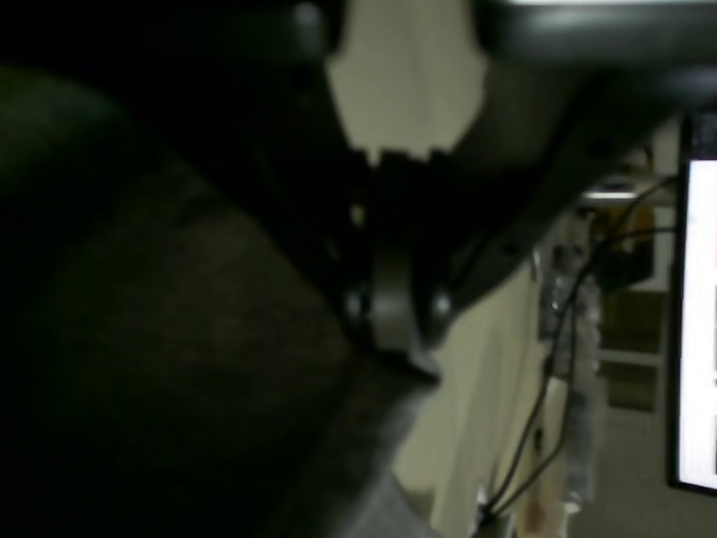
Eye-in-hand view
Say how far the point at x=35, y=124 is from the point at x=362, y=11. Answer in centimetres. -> Around 18.6cm.
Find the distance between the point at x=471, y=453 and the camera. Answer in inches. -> Around 18.3in.
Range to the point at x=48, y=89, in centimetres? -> Around 12.9cm.
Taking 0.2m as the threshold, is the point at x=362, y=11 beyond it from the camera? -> Yes.
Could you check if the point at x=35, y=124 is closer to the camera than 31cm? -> Yes.
